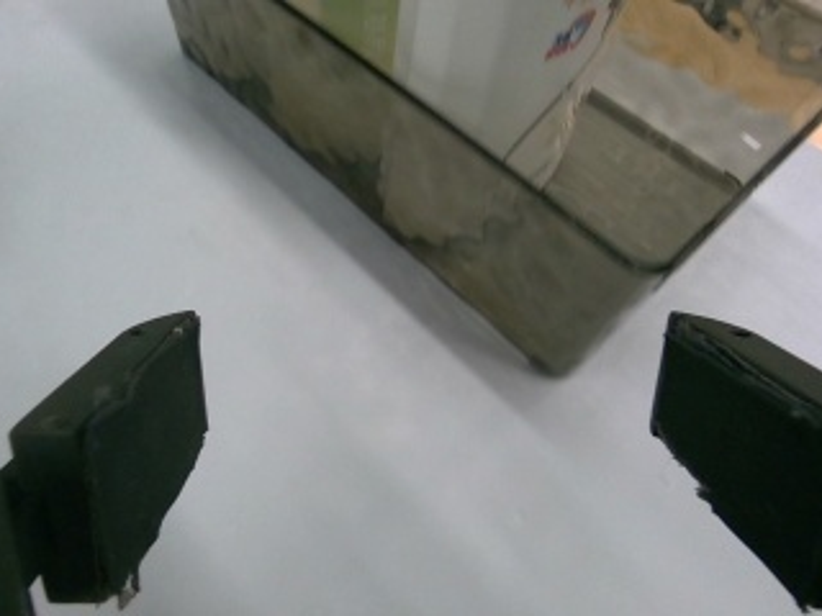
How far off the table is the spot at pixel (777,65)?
Roughly 54mm
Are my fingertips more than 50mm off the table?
Yes
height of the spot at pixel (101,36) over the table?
Roughly 0mm
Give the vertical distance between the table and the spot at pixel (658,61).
Roughly 31mm
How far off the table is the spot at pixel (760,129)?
Roughly 28mm
